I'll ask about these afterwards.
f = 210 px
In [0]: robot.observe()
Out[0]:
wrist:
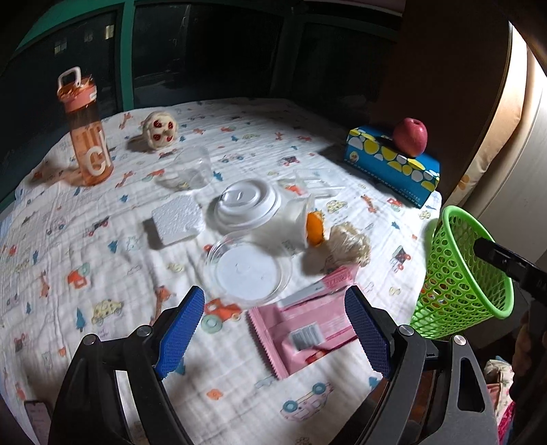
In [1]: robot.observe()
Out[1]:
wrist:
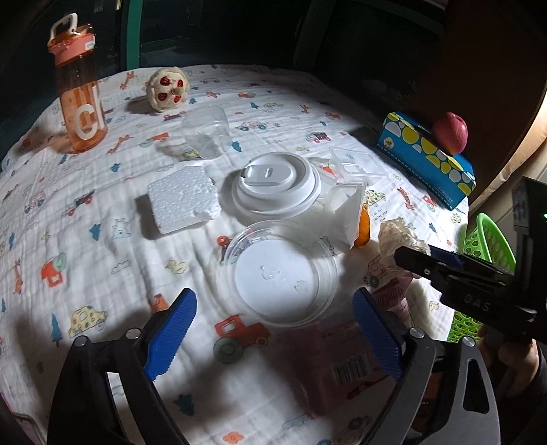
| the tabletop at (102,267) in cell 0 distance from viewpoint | 203 millimeters |
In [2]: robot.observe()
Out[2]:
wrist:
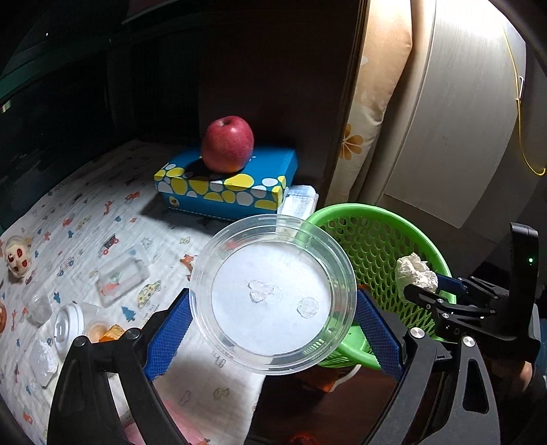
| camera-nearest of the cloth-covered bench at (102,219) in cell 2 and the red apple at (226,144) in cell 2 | The red apple |
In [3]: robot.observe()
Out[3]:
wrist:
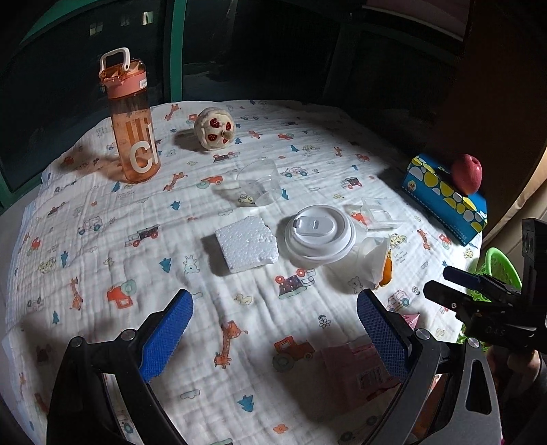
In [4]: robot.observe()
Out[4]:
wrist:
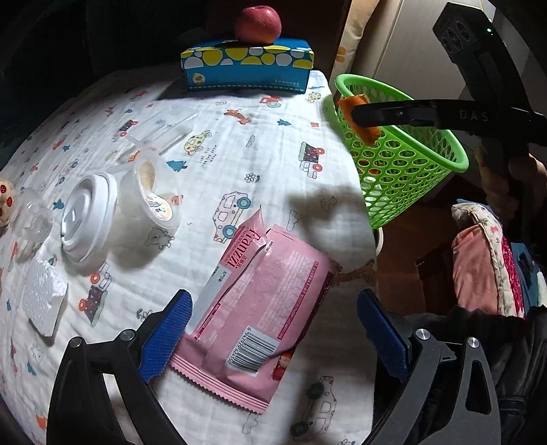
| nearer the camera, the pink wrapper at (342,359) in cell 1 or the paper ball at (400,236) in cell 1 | The pink wrapper |
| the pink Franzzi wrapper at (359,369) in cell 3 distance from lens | 168 millimeters |
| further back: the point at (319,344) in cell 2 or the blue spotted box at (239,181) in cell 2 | The blue spotted box at (239,181) in cell 2 |
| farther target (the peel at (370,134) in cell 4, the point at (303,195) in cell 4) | The point at (303,195) in cell 4 |
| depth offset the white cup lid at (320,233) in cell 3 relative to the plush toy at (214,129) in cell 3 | -99 millimeters |
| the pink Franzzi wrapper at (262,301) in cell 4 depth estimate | 127 millimeters |
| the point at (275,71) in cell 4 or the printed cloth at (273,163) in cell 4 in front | The printed cloth at (273,163) in cell 4 |
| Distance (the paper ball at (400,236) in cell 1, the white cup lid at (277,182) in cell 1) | 129 millimeters |
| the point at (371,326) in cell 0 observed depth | 78 millimeters |
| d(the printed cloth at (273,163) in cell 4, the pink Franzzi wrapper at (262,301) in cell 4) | 146 millimeters |
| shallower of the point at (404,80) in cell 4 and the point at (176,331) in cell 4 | The point at (176,331) in cell 4 |
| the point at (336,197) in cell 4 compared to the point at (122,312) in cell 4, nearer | The point at (122,312) in cell 4 |
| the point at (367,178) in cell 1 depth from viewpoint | 300 millimeters |
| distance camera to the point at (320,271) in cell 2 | 125 millimeters |
